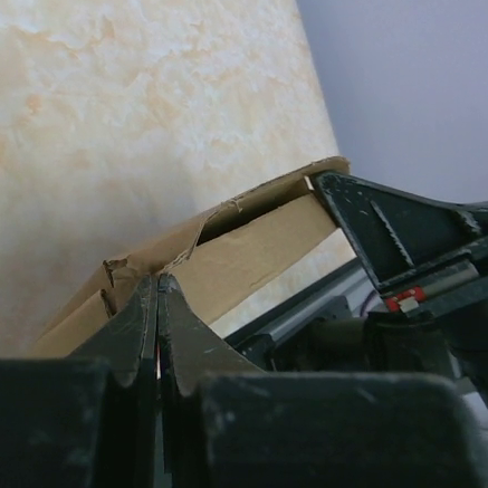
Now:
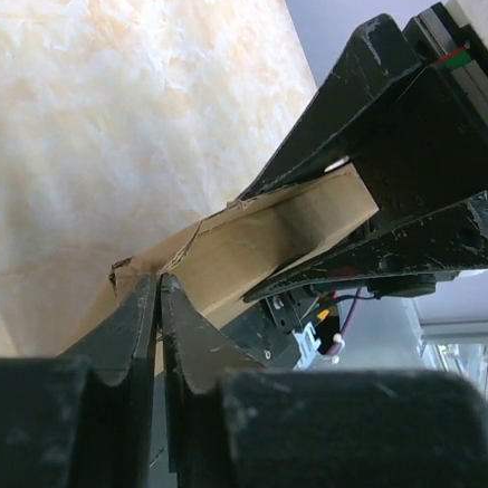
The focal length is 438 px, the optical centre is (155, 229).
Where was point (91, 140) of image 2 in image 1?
[132, 208]
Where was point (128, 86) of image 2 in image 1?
[172, 162]
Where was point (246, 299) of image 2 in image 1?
moved
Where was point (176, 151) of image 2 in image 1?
hidden
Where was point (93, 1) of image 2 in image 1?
[150, 85]
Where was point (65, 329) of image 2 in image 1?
hidden
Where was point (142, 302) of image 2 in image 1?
on the gripper
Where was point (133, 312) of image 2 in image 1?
on the gripper
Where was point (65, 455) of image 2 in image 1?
on the gripper
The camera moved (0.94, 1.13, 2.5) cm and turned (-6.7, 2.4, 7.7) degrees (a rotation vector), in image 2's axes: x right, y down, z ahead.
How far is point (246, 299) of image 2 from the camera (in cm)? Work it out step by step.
In image 1: it moved, so can't triangulate
Estimated depth ~ 21.1 cm
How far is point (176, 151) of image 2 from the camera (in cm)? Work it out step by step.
In image 1: hidden, so can't triangulate
Estimated depth ~ 37.2 cm
